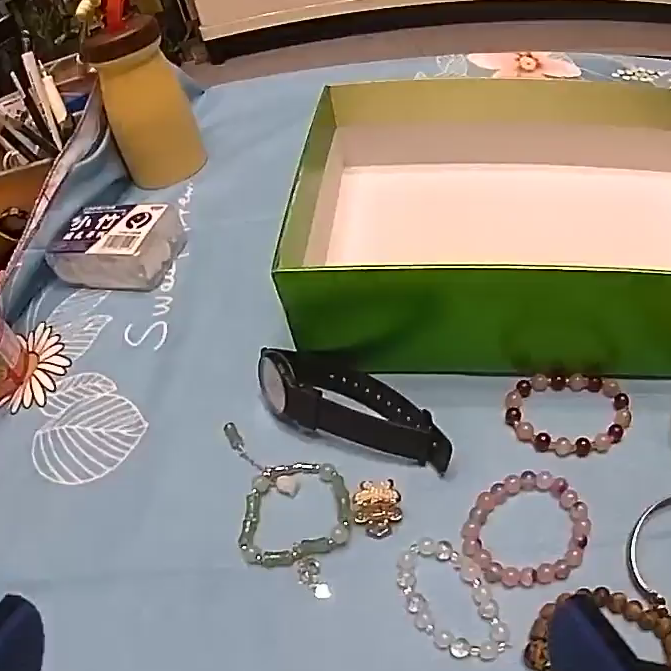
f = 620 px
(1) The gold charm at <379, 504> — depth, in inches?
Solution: 10.4in.
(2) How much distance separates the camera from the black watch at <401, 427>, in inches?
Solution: 10.8in.
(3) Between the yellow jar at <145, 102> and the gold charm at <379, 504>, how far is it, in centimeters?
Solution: 36.0cm.
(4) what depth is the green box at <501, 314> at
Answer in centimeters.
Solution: 26.8cm.
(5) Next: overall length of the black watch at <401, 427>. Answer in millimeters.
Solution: 97mm.
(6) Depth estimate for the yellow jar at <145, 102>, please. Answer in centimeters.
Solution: 42.3cm.
